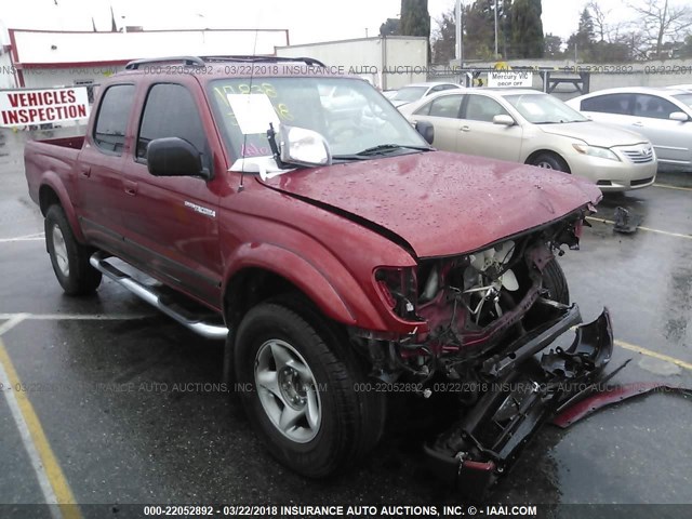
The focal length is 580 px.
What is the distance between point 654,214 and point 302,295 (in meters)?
7.09

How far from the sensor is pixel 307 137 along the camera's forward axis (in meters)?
3.28

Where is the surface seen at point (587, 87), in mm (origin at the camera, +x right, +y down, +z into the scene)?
(8268, -5901, 19797)

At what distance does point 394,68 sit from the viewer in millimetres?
24375

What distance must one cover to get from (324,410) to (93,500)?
4.11ft

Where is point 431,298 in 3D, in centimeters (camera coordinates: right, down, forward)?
(39, 18, 265)

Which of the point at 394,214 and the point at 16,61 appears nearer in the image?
the point at 394,214

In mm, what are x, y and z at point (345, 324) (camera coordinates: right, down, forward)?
(-2, 283, 2502)

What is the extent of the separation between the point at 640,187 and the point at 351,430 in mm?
7637

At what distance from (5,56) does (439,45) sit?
37205 millimetres

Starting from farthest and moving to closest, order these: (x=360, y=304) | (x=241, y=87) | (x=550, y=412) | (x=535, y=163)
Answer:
(x=535, y=163), (x=241, y=87), (x=550, y=412), (x=360, y=304)

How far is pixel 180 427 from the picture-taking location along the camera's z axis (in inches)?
134

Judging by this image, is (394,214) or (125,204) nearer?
(394,214)

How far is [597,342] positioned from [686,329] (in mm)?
1448

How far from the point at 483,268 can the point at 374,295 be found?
716mm

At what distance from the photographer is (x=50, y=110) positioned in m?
16.2

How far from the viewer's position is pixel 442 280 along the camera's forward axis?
2625mm

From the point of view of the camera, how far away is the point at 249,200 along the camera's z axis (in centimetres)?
304

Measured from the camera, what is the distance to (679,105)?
10.4 metres

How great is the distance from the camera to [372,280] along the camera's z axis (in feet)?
7.85

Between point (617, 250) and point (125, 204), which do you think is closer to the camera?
point (125, 204)

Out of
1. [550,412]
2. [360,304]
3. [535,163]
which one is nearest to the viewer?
[360,304]

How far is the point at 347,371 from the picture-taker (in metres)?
2.60
